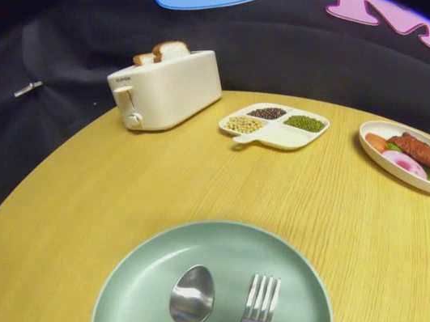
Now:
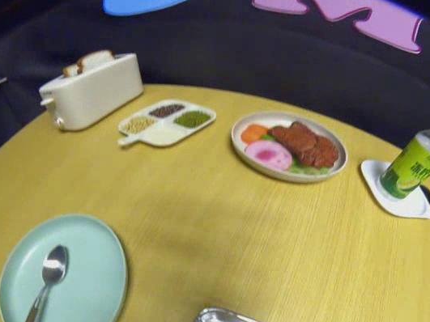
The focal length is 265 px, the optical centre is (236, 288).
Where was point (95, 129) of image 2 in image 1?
[182, 130]
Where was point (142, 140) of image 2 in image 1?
[260, 140]
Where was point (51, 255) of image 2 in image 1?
[185, 279]
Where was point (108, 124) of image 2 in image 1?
[199, 126]
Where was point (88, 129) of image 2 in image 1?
[173, 130]
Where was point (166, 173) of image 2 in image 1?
[309, 178]
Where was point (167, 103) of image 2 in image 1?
[263, 106]
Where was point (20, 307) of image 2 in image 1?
out of view
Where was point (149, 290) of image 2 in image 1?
out of view
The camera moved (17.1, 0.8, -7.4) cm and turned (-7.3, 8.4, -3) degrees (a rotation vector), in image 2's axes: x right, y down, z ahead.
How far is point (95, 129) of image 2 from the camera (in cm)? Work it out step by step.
In image 1: (182, 130)
Lens distortion: too large to triangulate
Depth by eye ≈ 41.4 cm
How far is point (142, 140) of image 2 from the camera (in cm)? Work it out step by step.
In image 1: (260, 140)
Lens distortion: too large to triangulate
Depth by eye ≈ 38.5 cm
